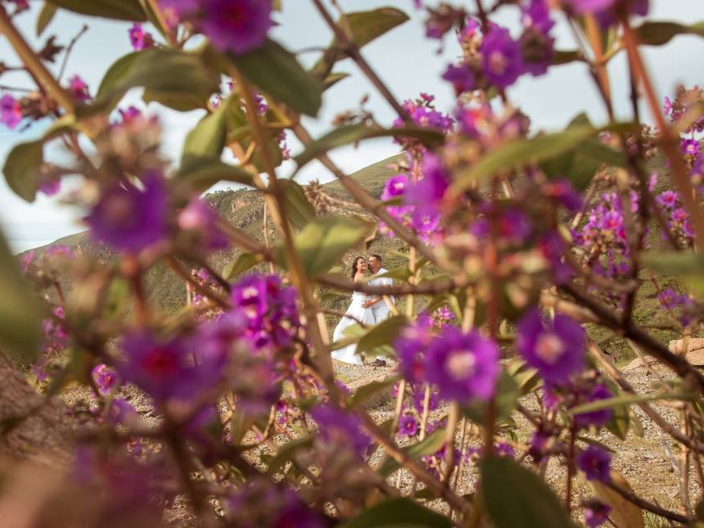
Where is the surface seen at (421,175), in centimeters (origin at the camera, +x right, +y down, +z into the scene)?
(13, -17, 127)

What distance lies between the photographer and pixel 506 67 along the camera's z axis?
87cm

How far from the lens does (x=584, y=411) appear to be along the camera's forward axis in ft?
3.33

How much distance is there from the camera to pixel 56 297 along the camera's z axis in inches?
52.3

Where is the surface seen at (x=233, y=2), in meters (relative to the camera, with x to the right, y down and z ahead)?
(-0.14, -0.30, 0.75)

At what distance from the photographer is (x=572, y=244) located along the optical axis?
1.35 metres

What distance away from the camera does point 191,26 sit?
2.95 feet

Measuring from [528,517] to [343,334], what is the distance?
3.16 ft

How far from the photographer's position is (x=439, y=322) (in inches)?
84.7

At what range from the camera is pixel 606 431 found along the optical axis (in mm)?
3824

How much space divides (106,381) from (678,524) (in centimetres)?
201

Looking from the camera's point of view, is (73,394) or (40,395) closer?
(40,395)

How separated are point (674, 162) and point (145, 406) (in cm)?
446

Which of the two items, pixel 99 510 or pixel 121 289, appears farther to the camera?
pixel 121 289

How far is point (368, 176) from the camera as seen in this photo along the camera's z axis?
27.5 meters

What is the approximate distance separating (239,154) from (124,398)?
0.60m

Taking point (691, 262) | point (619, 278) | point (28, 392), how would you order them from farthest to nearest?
point (28, 392)
point (619, 278)
point (691, 262)

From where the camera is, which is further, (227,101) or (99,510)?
(227,101)

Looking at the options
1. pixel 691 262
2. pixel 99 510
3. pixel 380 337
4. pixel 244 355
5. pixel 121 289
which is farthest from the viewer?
pixel 380 337

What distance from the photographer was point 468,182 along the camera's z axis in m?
0.57

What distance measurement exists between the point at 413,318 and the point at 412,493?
1.44 feet

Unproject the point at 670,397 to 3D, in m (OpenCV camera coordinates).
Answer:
(0.52, 0.22, 1.07)

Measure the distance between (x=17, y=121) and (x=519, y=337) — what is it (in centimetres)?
99
